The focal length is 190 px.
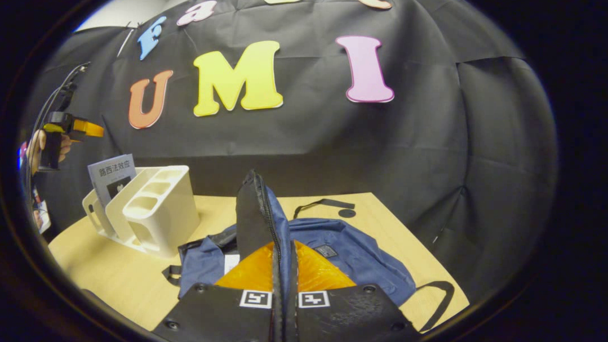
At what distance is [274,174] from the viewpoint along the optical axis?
2.082 feet

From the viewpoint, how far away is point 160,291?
7.52 inches

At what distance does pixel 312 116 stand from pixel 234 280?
560 millimetres

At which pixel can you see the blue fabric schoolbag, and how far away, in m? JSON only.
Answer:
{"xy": [342, 249], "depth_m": 0.315}

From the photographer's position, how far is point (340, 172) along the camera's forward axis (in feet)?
2.074

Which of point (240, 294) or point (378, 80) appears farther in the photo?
point (378, 80)

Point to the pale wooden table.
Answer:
[111, 273]

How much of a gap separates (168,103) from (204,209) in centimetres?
52.9

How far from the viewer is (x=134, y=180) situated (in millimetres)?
354

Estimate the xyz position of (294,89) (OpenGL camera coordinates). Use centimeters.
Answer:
(-2.4, 30.1, -54.8)

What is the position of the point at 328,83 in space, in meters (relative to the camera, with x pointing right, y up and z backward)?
(0.087, 0.320, -0.533)

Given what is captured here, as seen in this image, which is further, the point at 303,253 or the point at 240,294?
the point at 303,253

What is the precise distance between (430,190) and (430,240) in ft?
1.060

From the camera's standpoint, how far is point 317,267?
0.097 metres

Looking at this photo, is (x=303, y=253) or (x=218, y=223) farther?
(x=218, y=223)

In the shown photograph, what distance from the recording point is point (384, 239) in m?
0.405

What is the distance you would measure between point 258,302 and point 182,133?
2.455 ft

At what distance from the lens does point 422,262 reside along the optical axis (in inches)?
11.49

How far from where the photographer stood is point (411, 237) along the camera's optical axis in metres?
0.394
